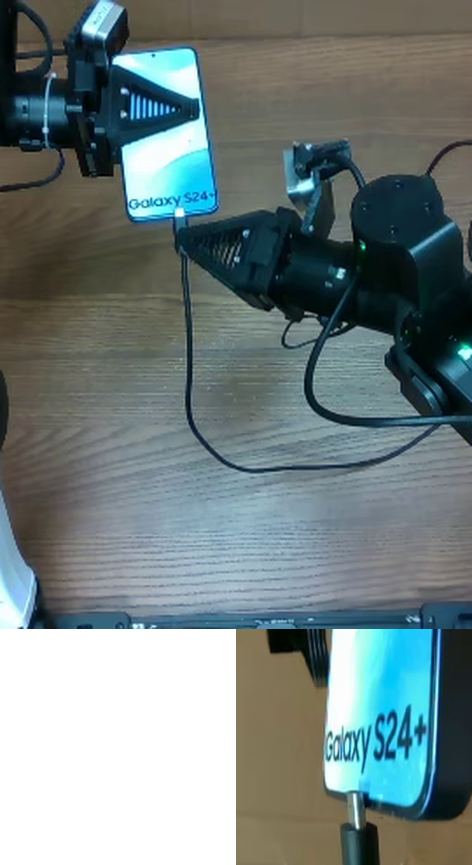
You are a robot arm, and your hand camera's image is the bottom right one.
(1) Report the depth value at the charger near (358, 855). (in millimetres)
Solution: approximately 92 mm
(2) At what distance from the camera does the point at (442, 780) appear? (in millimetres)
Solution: approximately 65 mm
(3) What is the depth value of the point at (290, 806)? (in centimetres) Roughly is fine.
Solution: approximately 83 cm
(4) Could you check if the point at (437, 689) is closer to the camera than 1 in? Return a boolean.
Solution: false
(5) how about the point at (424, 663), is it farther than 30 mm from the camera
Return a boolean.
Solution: true
